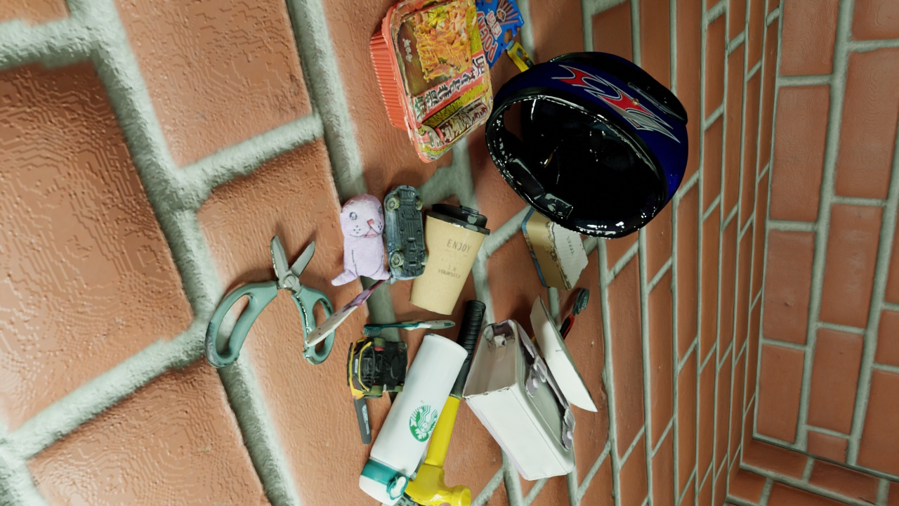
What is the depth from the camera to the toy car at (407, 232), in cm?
81.9
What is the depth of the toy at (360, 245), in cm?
75.9
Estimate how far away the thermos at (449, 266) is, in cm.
86.2
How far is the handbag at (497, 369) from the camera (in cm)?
110.8
